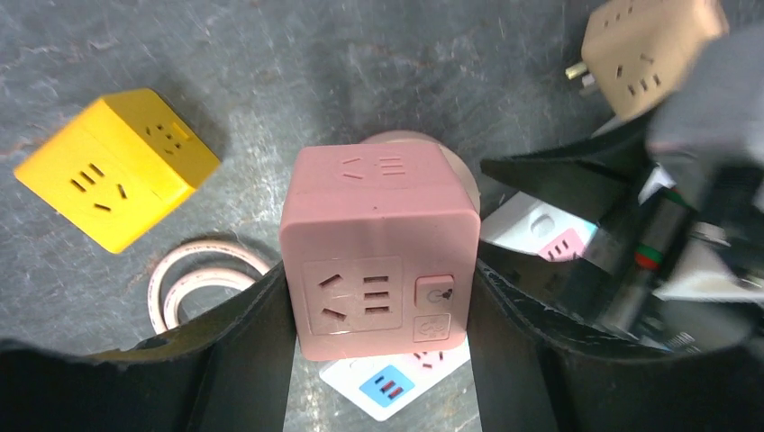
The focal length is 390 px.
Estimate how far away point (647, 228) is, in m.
0.134
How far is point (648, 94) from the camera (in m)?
0.221
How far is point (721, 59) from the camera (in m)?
0.101
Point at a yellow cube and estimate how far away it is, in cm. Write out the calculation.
Pixel: (112, 175)
Endpoints: (64, 216), (178, 116)
Apparent span = √((178 − 64)² + (216 − 116)²) = 152 px
Real span ≈ 8.0 cm
Depth = focal length × real span / apparent span = 390 × 8.0 / 152 = 20.5 cm
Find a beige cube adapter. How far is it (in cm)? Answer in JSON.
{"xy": [649, 49], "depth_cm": 20.5}
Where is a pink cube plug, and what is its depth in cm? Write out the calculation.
Pixel: (378, 244)
Endpoints: (281, 248), (478, 242)
Apparent span = √((478 − 281)² + (248 − 242)²) = 197 px
Real span ≈ 5.8 cm
Depth = focal length × real span / apparent span = 390 × 5.8 / 197 = 11.5 cm
